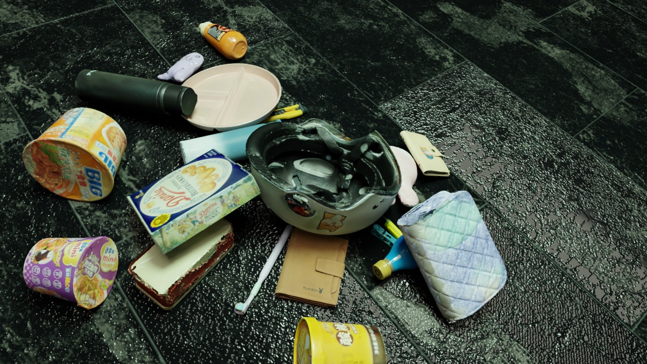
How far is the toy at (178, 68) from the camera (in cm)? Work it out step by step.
Opposite edges: (164, 80), (199, 53)
Actual span ≈ 10.3 cm
Span in the image = √((199 - 164)² + (80 - 53)²) = 44 px
Focal length ≈ 460 px
Depth = focal length × actual span / span in the image = 460 × 10.3 / 44 = 107.7 cm
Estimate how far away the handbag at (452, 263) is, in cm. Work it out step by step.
Opposite edges: (426, 199), (479, 308)
Actual span ≈ 20.5 cm
Span in the image = √((479 - 426)² + (308 - 199)²) = 121 px
Depth = focal length × actual span / span in the image = 460 × 20.5 / 121 = 77.9 cm
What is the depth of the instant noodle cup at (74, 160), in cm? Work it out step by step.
Opposite edges: (22, 151), (124, 151)
Actual span ≈ 18.3 cm
Span in the image = 124 - 22 = 102 px
Depth = focal length × actual span / span in the image = 460 × 18.3 / 102 = 82.5 cm
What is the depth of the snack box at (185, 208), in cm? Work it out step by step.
Opposite edges: (144, 226), (240, 165)
Actual span ≈ 19.4 cm
Span in the image = √((240 - 144)² + (226 - 165)²) = 114 px
Depth = focal length × actual span / span in the image = 460 × 19.4 / 114 = 78.3 cm
